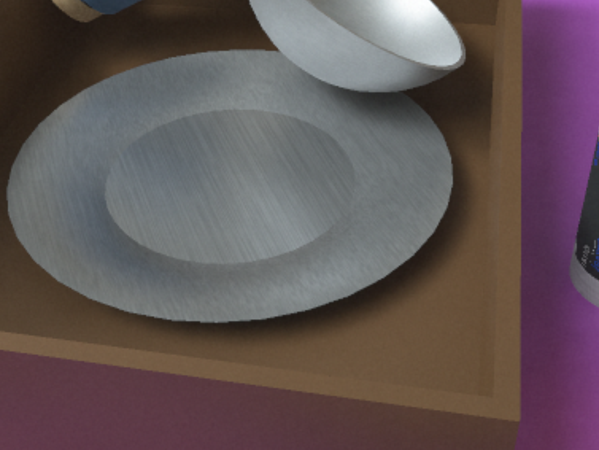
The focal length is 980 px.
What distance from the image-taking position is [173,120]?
1.895 feet

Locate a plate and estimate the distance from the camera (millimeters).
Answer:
(228, 188), 527 millimeters

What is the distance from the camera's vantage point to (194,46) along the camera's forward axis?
0.650 meters

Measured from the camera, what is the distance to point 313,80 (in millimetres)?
593

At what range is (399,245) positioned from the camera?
47.5 cm

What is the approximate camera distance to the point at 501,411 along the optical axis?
32.6cm

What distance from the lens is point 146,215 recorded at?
51.1 centimetres

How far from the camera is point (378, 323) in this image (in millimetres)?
456
